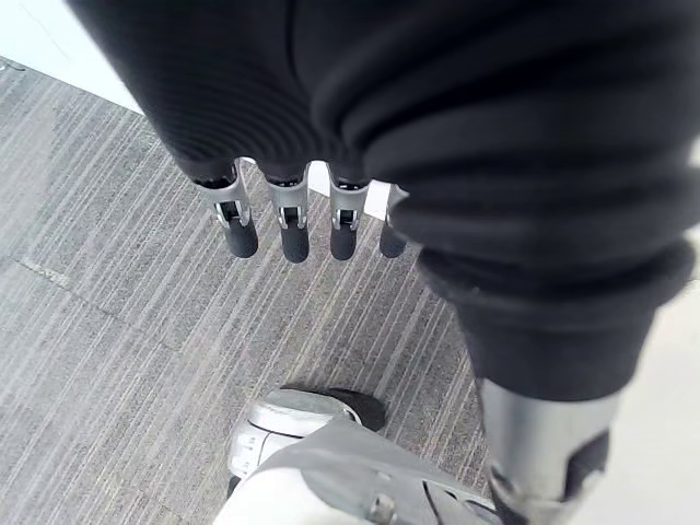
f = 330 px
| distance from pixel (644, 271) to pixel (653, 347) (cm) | 51.0 |
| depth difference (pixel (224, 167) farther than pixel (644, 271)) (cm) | 6.8 |
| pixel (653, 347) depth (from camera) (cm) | 43.1 |
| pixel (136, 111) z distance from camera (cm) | 62.2 |
